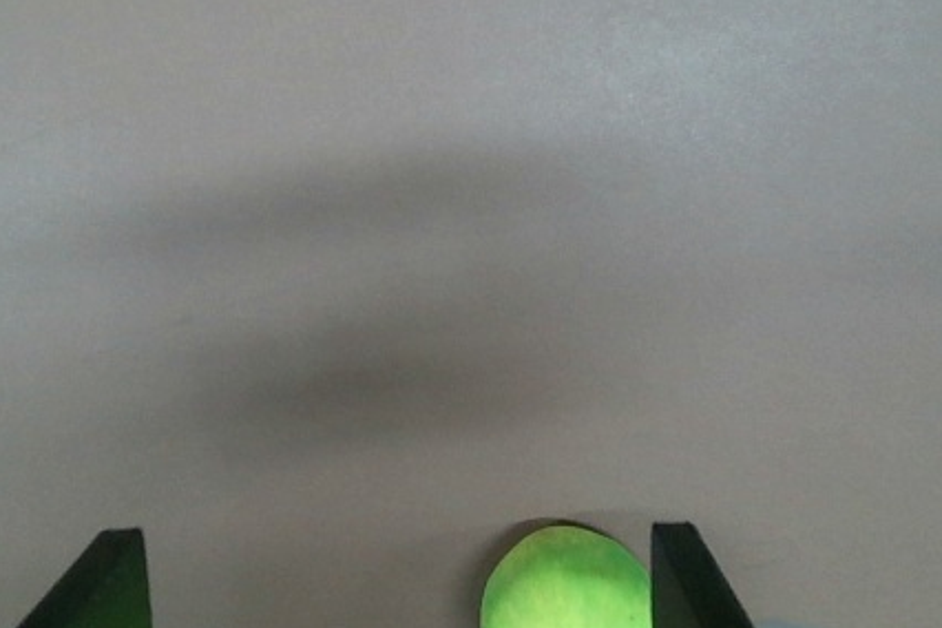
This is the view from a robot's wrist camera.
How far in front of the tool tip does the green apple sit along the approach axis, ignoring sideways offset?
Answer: Approximately 16.4 centimetres.
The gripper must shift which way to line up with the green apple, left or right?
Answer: Right.
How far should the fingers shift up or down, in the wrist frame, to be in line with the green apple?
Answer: 11.1 centimetres down.
